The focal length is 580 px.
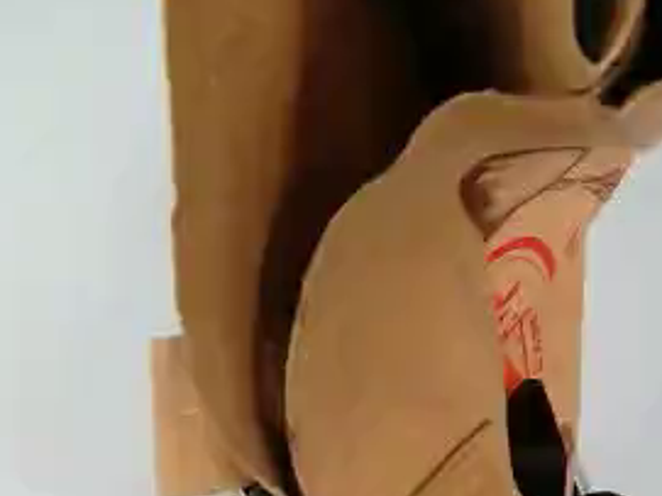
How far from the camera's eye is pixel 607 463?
1.23 metres

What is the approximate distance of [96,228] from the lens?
1.27 meters

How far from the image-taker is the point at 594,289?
1.14m

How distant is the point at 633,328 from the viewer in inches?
45.07

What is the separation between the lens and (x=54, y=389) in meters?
1.39

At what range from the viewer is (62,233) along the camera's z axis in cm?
128.5

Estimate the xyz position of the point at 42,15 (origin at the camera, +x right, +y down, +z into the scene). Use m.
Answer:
(-0.488, -0.404, 1.172)

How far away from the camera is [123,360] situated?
134.6 cm

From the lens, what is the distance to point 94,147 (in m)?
1.23

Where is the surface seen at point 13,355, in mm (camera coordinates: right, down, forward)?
(-638, 226, 1378)

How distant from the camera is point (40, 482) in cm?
146.1
